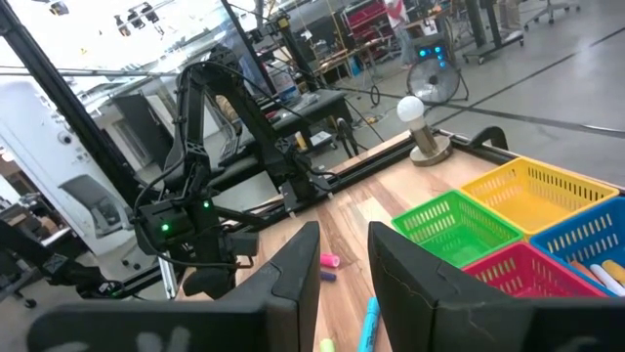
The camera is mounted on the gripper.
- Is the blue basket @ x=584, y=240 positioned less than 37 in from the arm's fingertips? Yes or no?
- yes
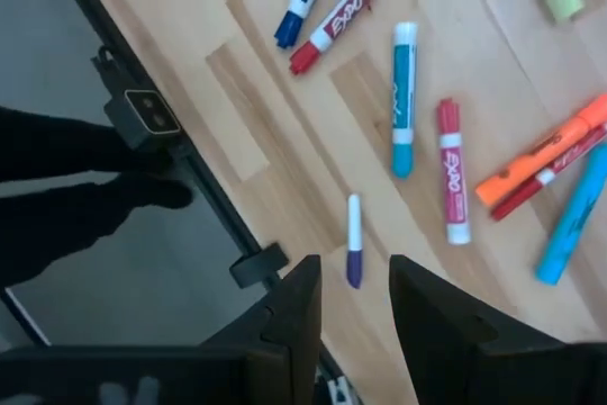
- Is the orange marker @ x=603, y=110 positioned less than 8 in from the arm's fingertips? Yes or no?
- no
